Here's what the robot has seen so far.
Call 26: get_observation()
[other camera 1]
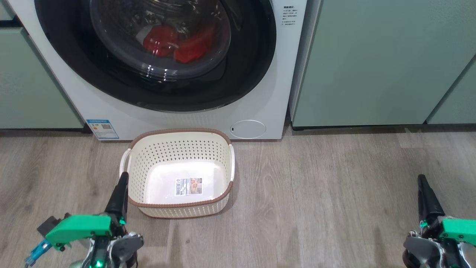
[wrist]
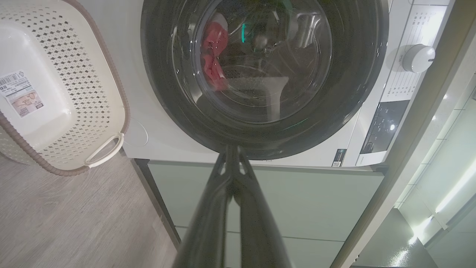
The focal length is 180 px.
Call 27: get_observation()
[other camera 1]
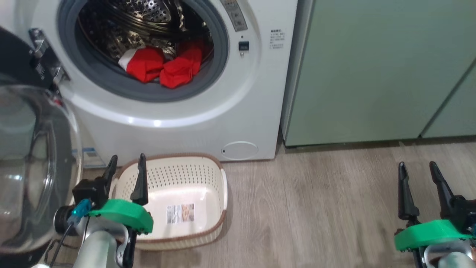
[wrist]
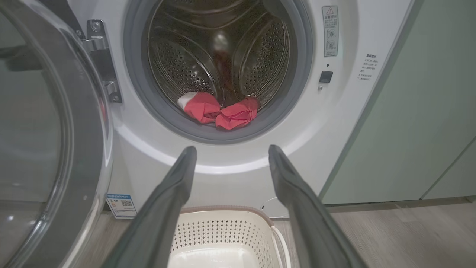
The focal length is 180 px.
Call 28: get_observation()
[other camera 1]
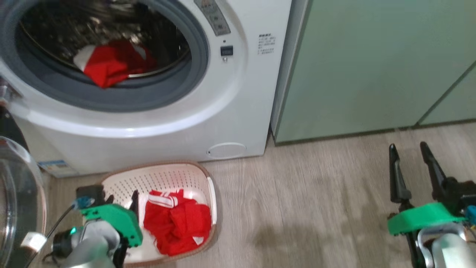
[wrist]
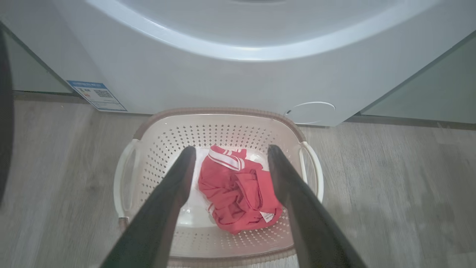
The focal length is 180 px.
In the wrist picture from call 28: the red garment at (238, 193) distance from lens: 0.376 m
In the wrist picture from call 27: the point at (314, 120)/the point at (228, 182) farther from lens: the point at (228, 182)
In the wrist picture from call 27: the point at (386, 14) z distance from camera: 0.291 m
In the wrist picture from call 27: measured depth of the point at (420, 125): 0.456 m
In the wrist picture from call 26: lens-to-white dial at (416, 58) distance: 0.355 m
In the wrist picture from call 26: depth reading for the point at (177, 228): 0.928 m
